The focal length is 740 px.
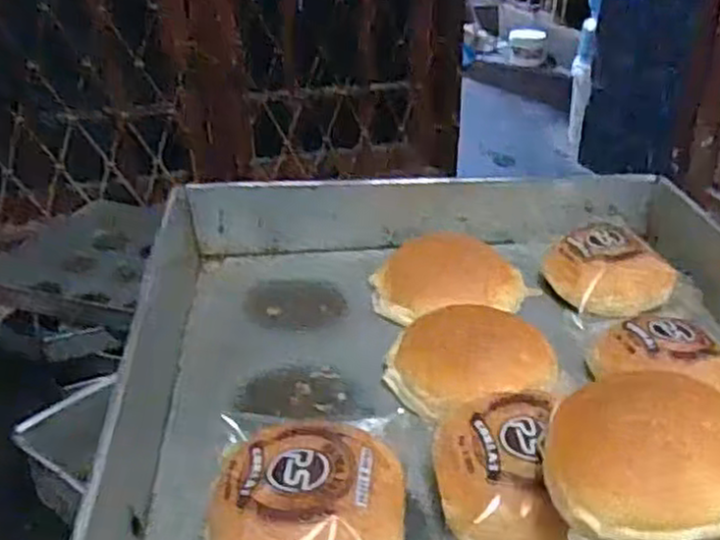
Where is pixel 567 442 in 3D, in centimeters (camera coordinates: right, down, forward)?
(9.5, 7.9, 32.1)

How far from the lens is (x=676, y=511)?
11.38 inches

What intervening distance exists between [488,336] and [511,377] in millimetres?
33

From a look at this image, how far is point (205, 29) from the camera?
6.336ft

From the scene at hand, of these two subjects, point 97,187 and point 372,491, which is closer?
point 372,491

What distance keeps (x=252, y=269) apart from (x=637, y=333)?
316 millimetres

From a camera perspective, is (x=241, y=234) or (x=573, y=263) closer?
(x=573, y=263)

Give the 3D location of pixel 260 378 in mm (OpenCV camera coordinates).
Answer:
(-62, 74, 496)

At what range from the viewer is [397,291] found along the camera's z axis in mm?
563

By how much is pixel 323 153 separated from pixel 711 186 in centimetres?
127.3

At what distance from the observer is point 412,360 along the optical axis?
0.472 meters

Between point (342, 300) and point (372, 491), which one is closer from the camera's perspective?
point (372, 491)

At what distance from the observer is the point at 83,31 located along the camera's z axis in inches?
73.10

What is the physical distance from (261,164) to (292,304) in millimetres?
1523

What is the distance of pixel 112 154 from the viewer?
1949 millimetres

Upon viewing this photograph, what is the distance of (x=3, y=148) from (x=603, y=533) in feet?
6.176

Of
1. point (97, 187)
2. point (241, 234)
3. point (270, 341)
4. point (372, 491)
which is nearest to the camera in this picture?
point (372, 491)

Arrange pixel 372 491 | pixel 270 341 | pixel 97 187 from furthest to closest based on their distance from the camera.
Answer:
pixel 97 187
pixel 270 341
pixel 372 491

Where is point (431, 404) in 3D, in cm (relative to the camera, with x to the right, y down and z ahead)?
(4.5, 8.3, 44.4)

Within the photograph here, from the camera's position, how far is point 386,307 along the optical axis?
1.835ft

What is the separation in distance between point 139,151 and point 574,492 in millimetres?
1811

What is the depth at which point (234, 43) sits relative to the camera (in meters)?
1.951

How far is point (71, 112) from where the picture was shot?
6.263ft
